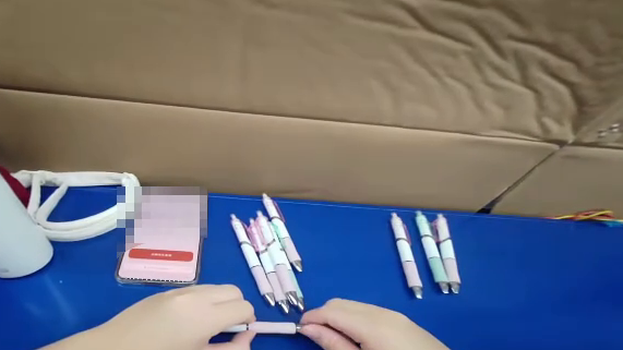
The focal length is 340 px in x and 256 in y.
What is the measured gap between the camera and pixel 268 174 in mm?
433

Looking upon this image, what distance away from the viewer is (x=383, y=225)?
0.44 meters

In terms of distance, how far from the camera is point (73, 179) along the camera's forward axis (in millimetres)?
364

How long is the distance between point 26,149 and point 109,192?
0.345 feet

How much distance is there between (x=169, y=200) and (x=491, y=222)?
0.41 m

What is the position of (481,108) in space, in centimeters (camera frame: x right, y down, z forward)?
(15.2, -7.5, 41.2)

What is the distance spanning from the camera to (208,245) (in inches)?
13.23

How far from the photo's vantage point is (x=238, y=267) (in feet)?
1.04

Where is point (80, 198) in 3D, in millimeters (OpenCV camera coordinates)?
(-269, 27, 362)

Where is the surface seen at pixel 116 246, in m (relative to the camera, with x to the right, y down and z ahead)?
(-0.199, 0.091, 0.314)

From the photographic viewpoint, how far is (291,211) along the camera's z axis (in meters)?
0.42

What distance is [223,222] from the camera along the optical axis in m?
0.37

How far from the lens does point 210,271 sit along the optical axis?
0.30 meters

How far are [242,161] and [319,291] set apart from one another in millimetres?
213

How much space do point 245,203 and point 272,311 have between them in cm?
17.7

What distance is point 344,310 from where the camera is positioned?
251mm
